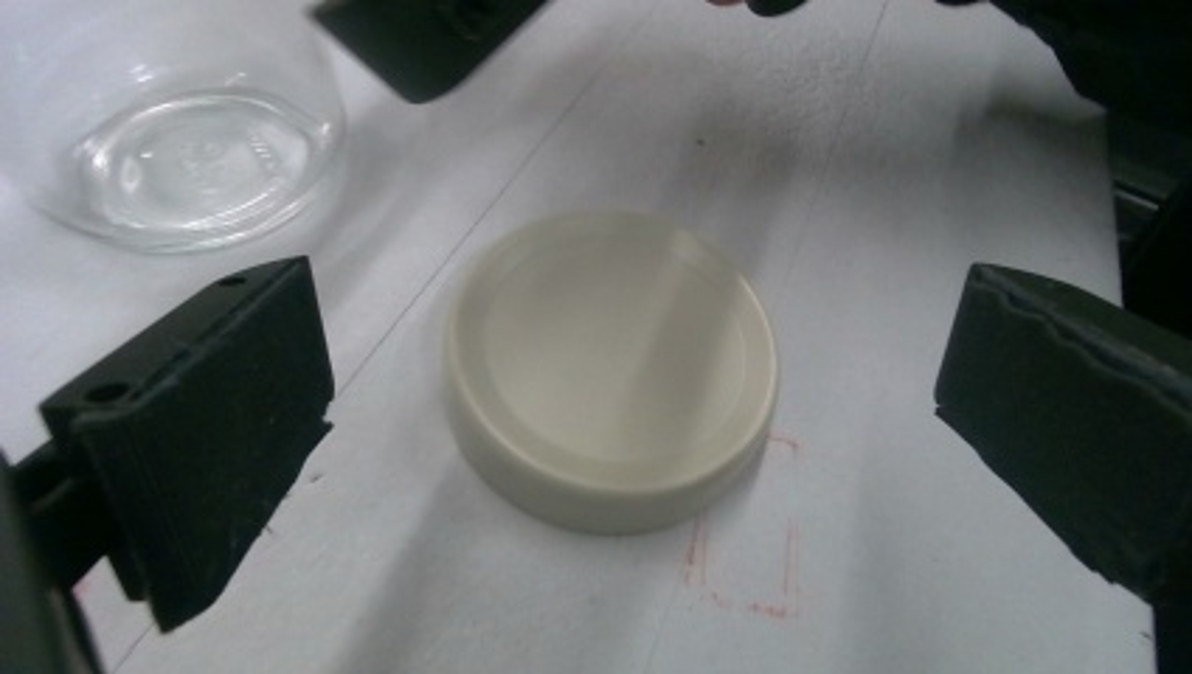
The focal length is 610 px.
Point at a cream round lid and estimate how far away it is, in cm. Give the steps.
Position in the image: (611, 366)
Opposite edges: (445, 373), (774, 373)
Apparent span = 774 - 445 = 329 px
Physical span ~ 7.6 cm
Depth = focal length * physical span / apparent span = 610 * 7.6 / 329 = 14.1 cm
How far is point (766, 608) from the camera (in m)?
0.134
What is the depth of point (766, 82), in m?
0.241
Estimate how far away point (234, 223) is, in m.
0.170
